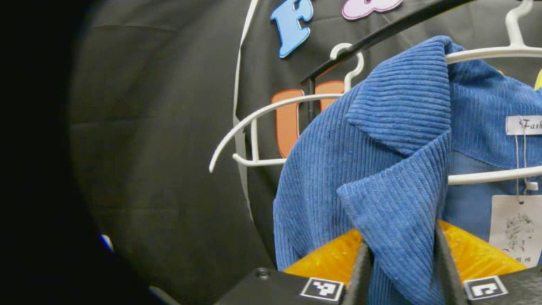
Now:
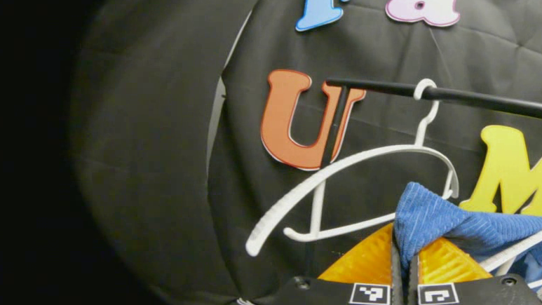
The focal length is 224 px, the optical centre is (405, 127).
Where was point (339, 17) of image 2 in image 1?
[309, 35]
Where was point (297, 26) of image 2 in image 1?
[280, 55]
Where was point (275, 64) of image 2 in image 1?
[274, 91]
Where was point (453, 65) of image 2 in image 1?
[413, 36]
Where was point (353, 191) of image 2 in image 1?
hidden
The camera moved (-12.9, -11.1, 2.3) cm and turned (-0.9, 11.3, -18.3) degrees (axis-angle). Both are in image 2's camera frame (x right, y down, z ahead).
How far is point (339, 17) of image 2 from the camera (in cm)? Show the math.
Match in image 1: (309, 35)
Lens distortion: too large to triangulate
Estimated depth ≈ 57.0 cm
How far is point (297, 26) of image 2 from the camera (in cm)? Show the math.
Match in image 1: (280, 55)
Lens distortion: too large to triangulate
Estimated depth ≈ 56.5 cm
